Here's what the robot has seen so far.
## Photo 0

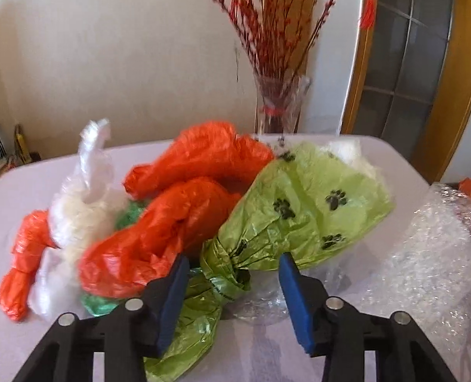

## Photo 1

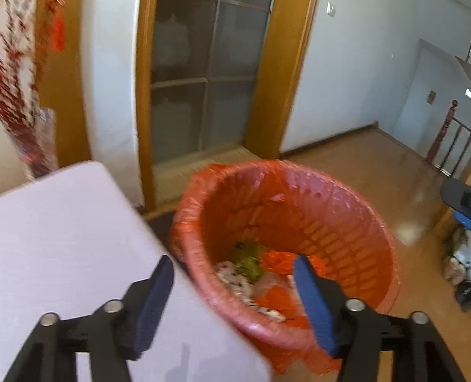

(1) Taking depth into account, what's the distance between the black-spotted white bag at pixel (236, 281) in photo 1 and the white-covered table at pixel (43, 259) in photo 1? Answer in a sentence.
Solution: As the crow flies, the black-spotted white bag at pixel (236, 281) in photo 1 to the white-covered table at pixel (43, 259) in photo 1 is 28.8 centimeters.
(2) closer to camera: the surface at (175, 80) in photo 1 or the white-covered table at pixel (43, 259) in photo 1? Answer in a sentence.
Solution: Of the surface at (175, 80) in photo 1 and the white-covered table at pixel (43, 259) in photo 1, the shallower in depth is the white-covered table at pixel (43, 259) in photo 1.
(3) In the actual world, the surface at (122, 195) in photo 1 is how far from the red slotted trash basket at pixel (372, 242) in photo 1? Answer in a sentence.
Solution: Measured in 3D, the distance from the surface at (122, 195) in photo 1 to the red slotted trash basket at pixel (372, 242) in photo 1 is 35.7 centimeters.
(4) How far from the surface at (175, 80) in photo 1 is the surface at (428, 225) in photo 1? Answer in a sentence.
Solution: Going straight from the surface at (428, 225) in photo 1 to the surface at (175, 80) in photo 1 covers 216.8 centimeters.
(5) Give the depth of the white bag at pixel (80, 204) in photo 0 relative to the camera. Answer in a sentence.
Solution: Relative to the camera, the white bag at pixel (80, 204) in photo 0 sits at a depth of 15.7 centimeters.
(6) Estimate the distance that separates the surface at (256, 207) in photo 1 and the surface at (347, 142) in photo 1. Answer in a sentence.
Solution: The distance separating the surface at (256, 207) in photo 1 and the surface at (347, 142) in photo 1 is roughly 247.4 centimeters.
